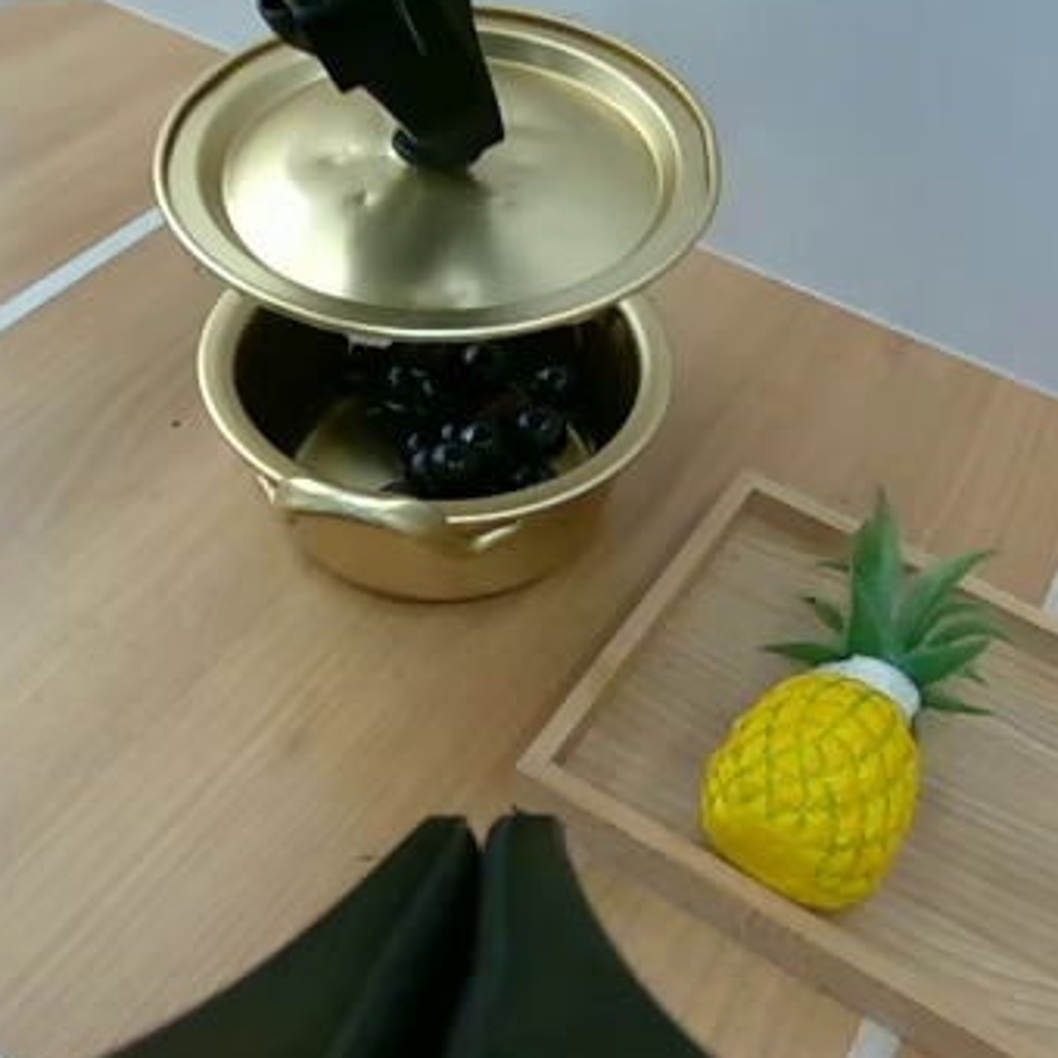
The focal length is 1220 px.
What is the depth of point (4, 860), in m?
0.365
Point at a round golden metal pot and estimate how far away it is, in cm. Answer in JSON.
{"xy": [275, 371], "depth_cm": 46.0}
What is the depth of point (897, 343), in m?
0.566
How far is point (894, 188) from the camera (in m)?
0.527
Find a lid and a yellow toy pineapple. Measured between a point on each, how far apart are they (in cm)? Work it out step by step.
Lid: pixel (287, 188), depth ≈ 35.9 cm
Yellow toy pineapple: pixel (813, 785), depth ≈ 33.4 cm
Offset in the image plane ≈ 23.0 cm
Depth offset = 35.9 - 33.4 = 2.5 cm
Total distance = √(offset in the image plane² + depth offset²) = √(23.0² + 2.5²) = 23.1 cm
